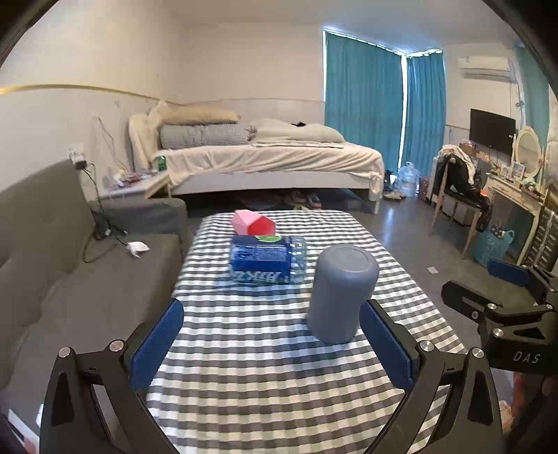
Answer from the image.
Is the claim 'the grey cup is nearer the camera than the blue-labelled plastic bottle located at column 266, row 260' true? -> Yes
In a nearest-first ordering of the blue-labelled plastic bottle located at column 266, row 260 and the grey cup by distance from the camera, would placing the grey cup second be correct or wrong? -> Wrong
